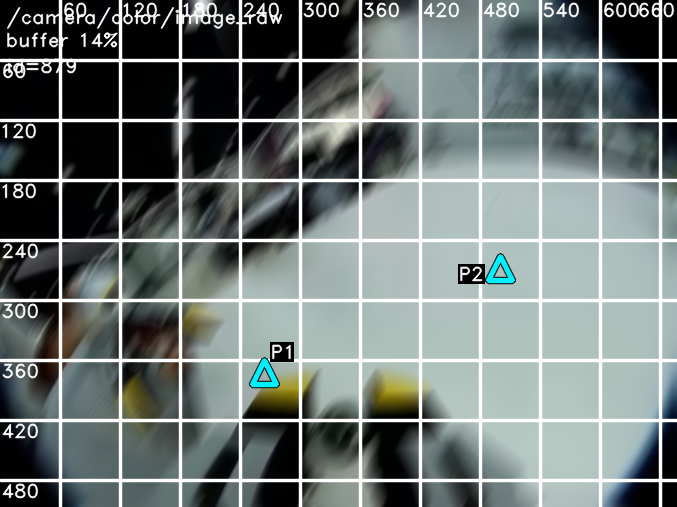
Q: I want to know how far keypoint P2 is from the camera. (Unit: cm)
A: 21.8 cm
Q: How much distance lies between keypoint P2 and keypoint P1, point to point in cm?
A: 30.6 cm
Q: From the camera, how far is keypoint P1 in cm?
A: 23.3 cm
